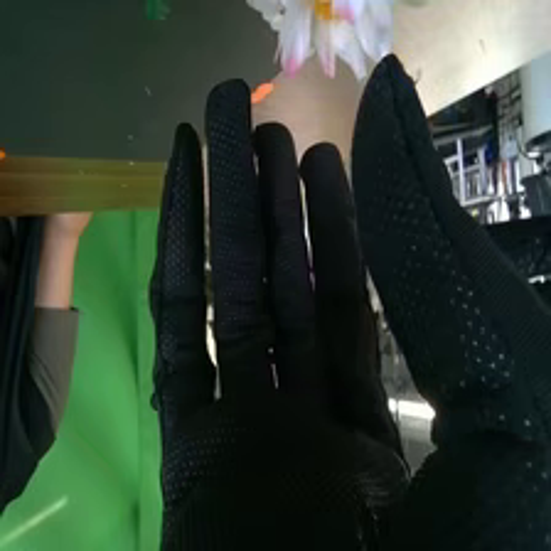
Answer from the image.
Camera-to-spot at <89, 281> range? Its depth is about 40.0 inches.
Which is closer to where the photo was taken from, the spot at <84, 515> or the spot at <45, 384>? The spot at <45, 384>, I think.
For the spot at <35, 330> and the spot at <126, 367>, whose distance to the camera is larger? The farther one is the spot at <126, 367>.
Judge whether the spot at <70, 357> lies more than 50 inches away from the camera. No
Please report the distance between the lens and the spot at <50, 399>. Approximately 24.7 inches.
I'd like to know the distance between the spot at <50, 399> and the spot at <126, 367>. Roughly 18.8 inches.
